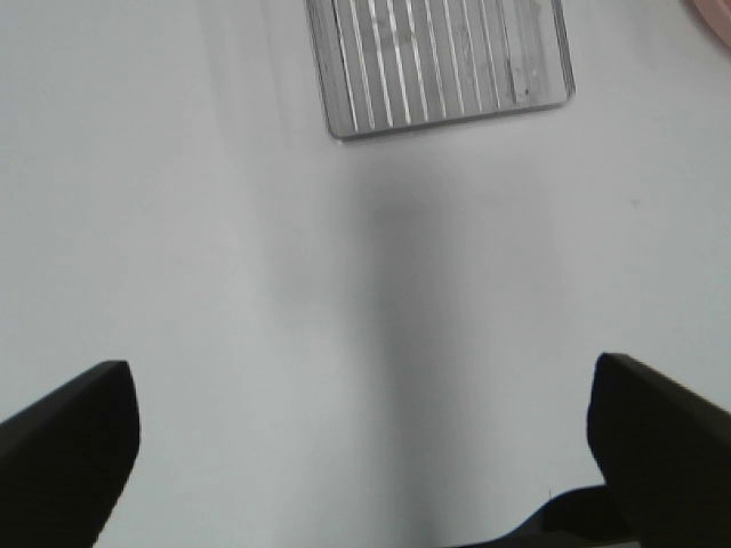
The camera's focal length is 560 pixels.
From the camera, how far is point x=224, y=199?
13.4in
Is the separation between point x=595, y=49 and the camera under 8.4in? Return a boolean.
false
i need the depth for point x=255, y=99
13.3in
depth of point x=640, y=291
13.5in
Please report the distance between the lens and point x=516, y=184.
13.4in
